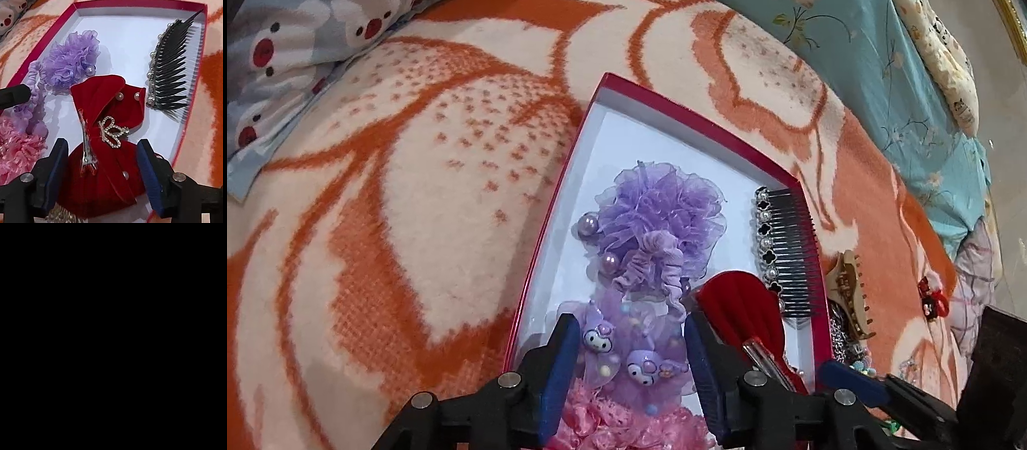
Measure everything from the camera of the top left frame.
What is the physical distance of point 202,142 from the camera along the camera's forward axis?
14.4cm

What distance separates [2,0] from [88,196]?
42.5 centimetres

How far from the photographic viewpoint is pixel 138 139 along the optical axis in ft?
0.515

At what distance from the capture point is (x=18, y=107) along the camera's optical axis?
0.181m

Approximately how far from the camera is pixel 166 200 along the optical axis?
72mm

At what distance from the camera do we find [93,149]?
0.437ft

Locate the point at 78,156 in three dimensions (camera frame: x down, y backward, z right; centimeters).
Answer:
(3.5, -13.6, -2.5)

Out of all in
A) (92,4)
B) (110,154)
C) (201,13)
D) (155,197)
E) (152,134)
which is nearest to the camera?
(155,197)

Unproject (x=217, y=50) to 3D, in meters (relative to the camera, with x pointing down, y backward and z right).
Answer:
(-0.066, -0.173, 0.123)

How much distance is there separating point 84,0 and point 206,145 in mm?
327

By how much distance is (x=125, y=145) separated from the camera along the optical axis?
0.141 m

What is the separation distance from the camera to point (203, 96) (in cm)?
16.0

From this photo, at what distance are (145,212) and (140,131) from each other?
0.233 ft

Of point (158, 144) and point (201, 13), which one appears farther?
point (201, 13)

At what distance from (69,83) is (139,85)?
7.5cm

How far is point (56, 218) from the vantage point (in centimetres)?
13.9

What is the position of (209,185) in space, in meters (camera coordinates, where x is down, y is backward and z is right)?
(0.062, -0.128, 0.082)

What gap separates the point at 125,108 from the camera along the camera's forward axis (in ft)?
0.537

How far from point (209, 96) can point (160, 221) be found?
0.121 metres

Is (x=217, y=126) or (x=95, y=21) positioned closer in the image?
(x=217, y=126)

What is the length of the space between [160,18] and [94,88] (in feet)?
0.454

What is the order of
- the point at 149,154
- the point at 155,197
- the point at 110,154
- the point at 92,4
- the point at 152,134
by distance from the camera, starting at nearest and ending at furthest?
the point at 155,197 → the point at 149,154 → the point at 110,154 → the point at 152,134 → the point at 92,4

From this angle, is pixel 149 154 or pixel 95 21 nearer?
pixel 149 154
